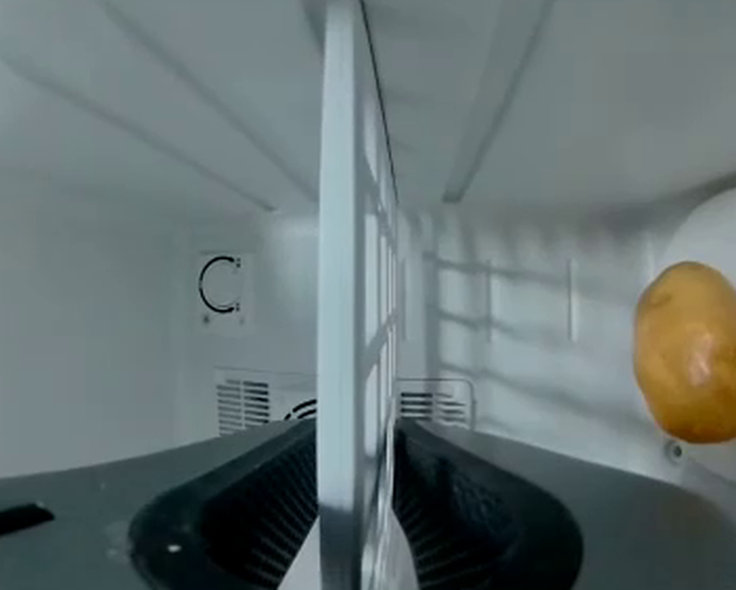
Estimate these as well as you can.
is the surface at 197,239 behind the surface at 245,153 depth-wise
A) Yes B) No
A) Yes
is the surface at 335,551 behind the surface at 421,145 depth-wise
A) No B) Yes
A) No
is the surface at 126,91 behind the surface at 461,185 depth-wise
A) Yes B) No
B) No
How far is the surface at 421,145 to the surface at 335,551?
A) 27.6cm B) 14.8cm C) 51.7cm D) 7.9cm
B) 14.8cm
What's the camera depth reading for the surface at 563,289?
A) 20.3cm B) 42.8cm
A) 20.3cm
